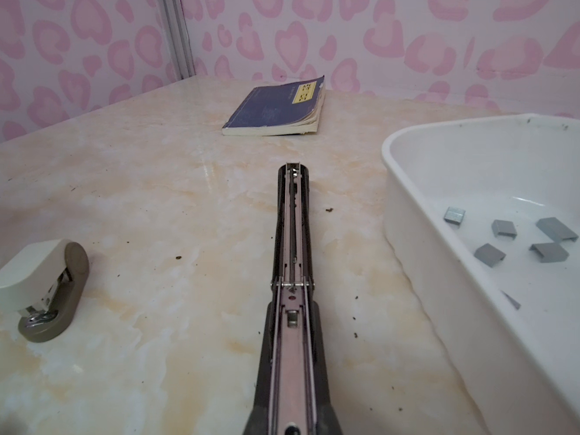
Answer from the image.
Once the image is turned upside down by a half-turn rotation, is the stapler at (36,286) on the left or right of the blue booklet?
right
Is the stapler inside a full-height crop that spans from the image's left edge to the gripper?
yes
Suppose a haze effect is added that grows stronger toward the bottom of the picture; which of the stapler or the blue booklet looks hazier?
the stapler
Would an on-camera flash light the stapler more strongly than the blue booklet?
yes
